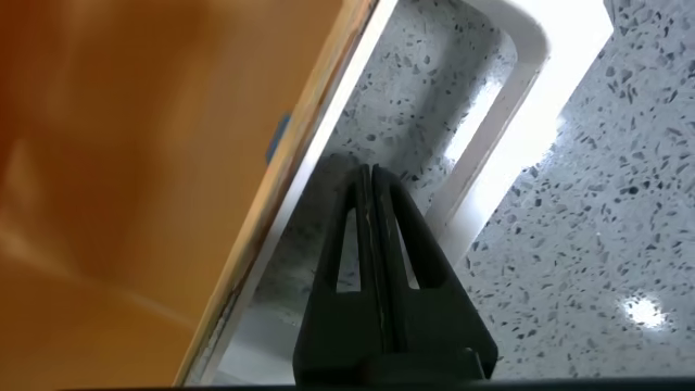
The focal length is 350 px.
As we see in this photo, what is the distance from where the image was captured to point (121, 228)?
0.142 meters

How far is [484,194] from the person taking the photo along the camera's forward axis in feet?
0.328

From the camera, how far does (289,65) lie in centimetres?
12.0

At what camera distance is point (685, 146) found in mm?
132

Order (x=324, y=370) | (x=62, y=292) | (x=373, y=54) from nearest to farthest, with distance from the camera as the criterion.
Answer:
(x=324, y=370) < (x=373, y=54) < (x=62, y=292)

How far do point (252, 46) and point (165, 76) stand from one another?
0.034 metres

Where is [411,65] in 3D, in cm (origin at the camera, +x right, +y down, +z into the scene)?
(2.5, -4.6, 12.4)

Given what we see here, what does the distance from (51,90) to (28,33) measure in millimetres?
19

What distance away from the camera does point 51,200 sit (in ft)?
0.457

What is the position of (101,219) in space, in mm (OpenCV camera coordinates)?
(-97, 10, 142)

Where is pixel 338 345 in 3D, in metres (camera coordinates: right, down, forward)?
(-0.001, 0.031, 0.071)

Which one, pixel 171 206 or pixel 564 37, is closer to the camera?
pixel 564 37

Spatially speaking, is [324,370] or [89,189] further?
[89,189]

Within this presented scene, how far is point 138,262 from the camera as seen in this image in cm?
14.7

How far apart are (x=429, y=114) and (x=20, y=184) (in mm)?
162

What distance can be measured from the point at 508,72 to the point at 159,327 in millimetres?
170

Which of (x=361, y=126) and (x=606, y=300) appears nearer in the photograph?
(x=361, y=126)

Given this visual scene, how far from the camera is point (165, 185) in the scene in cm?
13.6

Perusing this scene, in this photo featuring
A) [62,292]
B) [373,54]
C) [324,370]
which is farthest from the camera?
[62,292]

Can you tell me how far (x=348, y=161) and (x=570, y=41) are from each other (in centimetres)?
7.7

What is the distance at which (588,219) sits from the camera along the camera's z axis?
14.1 centimetres

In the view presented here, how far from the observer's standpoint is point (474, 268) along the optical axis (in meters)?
0.147
